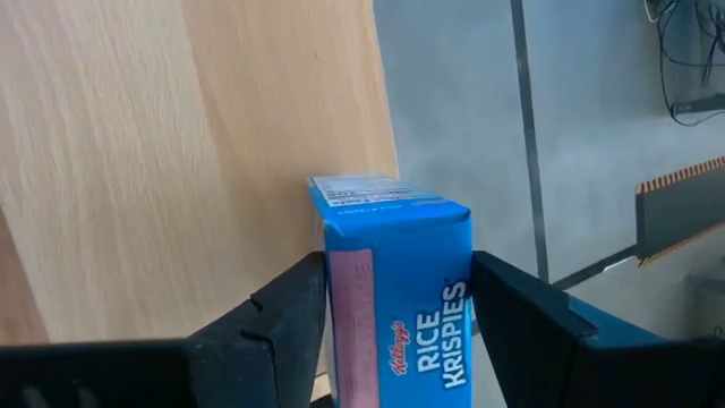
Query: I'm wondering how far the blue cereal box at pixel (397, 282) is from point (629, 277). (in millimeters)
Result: It's about 2615 mm.
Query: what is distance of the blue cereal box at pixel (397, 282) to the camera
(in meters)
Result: Approximately 0.098 m.
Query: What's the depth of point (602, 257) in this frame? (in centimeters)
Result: Looks like 203.2 cm.
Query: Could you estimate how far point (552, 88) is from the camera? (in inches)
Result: It's 68.9 in away.
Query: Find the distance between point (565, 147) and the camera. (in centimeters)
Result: Around 182.6 cm.
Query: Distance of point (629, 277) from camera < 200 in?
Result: Yep
